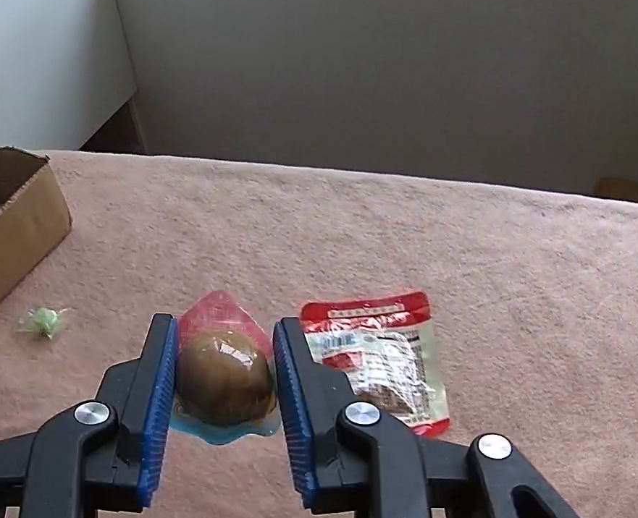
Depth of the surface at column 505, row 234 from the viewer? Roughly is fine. Roughly 31 centimetres from the viewpoint.
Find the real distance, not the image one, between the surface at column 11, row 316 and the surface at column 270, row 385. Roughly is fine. I'd say 24 centimetres.
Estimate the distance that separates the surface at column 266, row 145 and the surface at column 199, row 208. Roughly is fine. They're about 55 centimetres apart.
